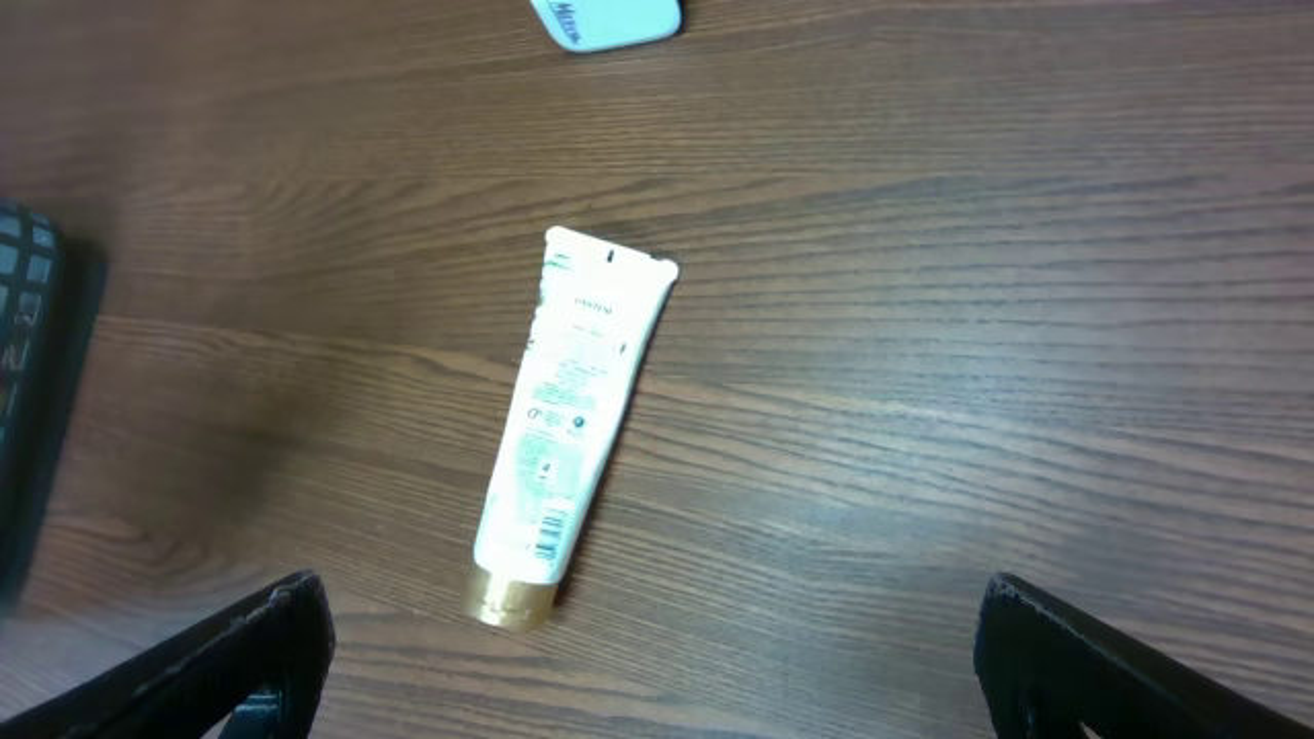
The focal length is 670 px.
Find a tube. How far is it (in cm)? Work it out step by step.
Location: (604, 288)
Endpoints: (498, 625), (614, 246)
Apparent size = sqrt((614 - 498)**2 + (625 - 246)**2) = 396 px
Physical size ~ 21.4 cm
Distance from the camera = focal length * physical size / apparent size = 670 * 21.4 / 396 = 36.2 cm
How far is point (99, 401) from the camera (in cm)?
56.2
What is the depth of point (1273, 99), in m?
0.29
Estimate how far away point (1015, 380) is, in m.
0.31
